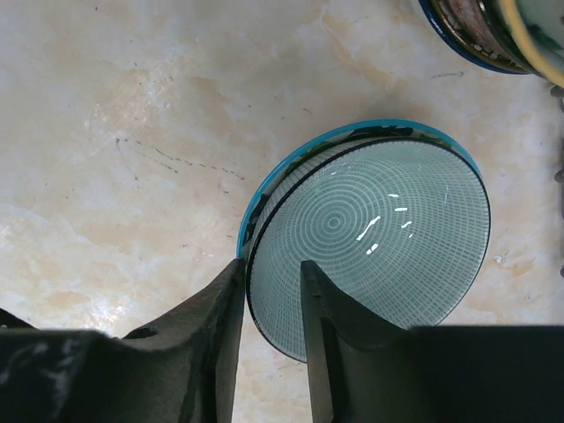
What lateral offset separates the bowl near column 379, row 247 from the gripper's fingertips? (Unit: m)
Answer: right by 0.055 m
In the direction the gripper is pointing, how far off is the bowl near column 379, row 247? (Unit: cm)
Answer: 2.2 cm
